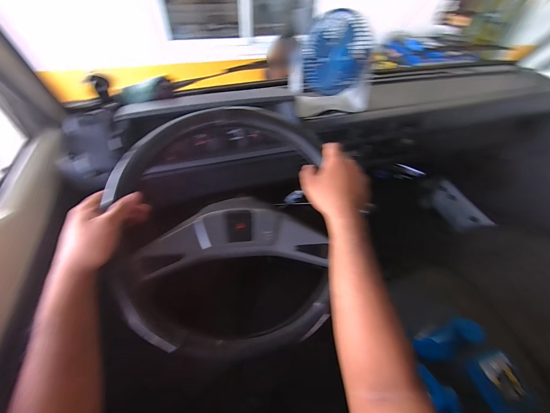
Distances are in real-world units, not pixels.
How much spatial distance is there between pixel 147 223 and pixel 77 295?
0.822 ft

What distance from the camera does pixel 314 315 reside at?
1.280 feet

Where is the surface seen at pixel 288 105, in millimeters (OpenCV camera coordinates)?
(34, -250, 604)

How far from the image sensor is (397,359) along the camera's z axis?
29.3 cm

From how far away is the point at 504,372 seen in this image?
50.3 cm

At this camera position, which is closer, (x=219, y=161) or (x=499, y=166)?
(x=219, y=161)

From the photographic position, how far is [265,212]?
428 millimetres

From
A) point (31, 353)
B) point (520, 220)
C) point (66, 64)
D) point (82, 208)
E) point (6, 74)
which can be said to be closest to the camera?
point (31, 353)

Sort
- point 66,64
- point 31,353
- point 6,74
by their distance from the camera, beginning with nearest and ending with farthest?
point 31,353 → point 6,74 → point 66,64

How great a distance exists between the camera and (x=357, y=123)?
0.61 meters

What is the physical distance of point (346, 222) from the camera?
37.3 centimetres

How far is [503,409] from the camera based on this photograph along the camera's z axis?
47.5 centimetres

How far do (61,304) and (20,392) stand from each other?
0.290 ft

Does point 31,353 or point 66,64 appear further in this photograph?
point 66,64

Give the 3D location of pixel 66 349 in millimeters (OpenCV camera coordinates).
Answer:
(-250, 171, 294)

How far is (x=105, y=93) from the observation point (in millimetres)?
592

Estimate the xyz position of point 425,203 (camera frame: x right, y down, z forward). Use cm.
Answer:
(91.8, -2.0, 148.4)

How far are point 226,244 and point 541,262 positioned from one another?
1.25 meters

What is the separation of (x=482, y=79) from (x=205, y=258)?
108.3 centimetres

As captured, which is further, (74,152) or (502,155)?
(502,155)

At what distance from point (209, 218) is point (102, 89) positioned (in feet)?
1.50

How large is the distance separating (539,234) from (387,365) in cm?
114.9

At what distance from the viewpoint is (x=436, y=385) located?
0.48m
